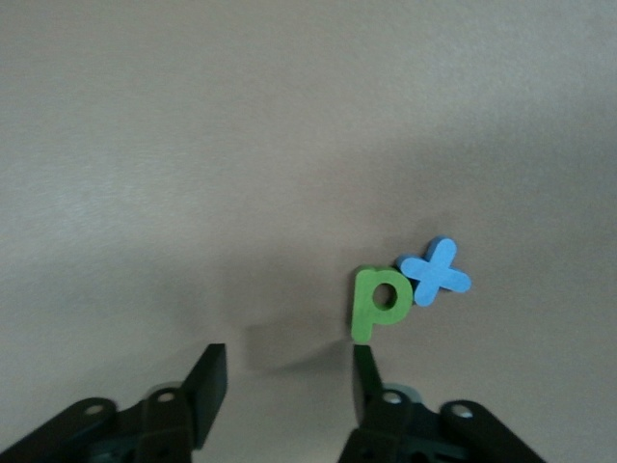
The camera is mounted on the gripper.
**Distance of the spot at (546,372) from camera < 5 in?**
no

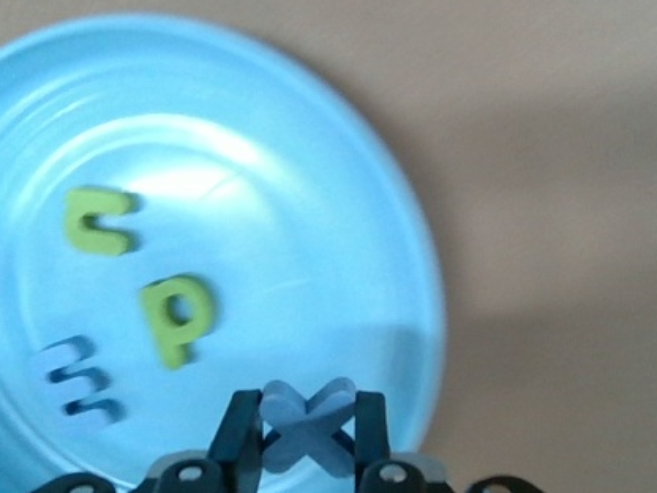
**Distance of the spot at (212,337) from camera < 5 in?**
no

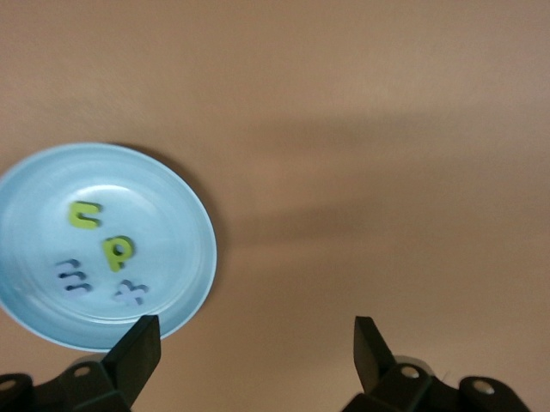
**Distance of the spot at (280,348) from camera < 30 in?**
yes

